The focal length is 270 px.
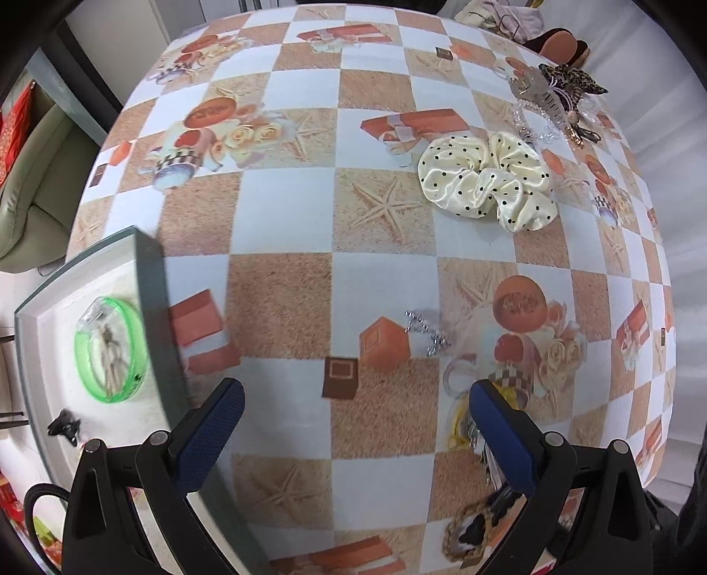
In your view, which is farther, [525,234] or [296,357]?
[525,234]

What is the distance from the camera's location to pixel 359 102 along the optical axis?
0.18 m

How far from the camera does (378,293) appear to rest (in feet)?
0.54

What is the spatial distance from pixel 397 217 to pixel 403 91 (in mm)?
137

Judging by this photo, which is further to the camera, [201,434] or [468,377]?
[468,377]

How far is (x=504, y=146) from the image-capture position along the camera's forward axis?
14.4 cm

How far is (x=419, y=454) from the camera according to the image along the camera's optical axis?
15.3cm

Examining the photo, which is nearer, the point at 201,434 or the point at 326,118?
the point at 201,434

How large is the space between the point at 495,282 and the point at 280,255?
0.474ft

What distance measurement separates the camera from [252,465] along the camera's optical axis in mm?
144

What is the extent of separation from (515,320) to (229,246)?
7.93 inches

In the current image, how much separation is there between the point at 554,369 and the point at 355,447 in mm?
162

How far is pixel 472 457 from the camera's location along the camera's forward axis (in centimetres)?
15.5

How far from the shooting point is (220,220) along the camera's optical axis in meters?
0.16

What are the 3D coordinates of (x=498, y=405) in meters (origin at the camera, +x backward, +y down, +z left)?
(-0.083, 0.037, -0.051)

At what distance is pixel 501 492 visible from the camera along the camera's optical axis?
0.493 ft

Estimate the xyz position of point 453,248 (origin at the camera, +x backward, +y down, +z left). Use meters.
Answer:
(-0.173, -0.036, -0.065)
